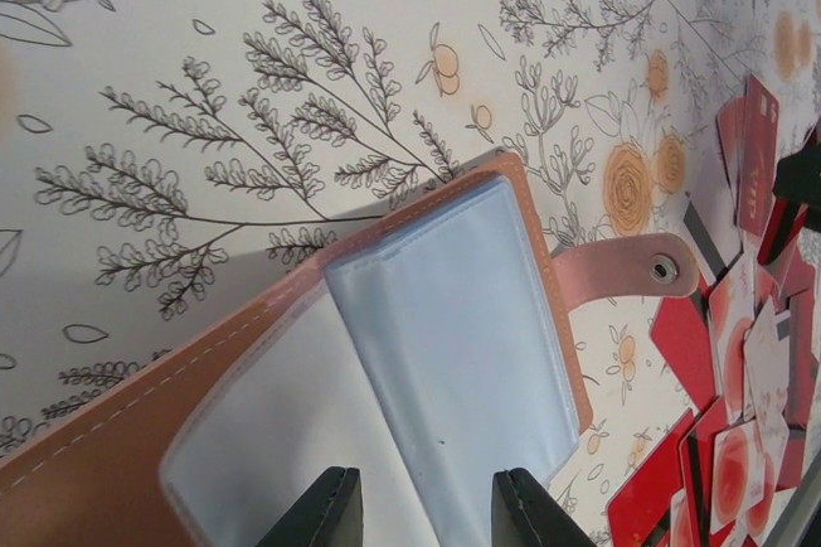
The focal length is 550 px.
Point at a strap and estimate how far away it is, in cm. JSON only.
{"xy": [641, 265], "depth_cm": 17.6}
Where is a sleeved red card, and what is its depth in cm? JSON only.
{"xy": [637, 509], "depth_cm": 24.4}
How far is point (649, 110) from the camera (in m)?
0.230
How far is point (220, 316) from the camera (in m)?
0.116
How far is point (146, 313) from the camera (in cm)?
10.6
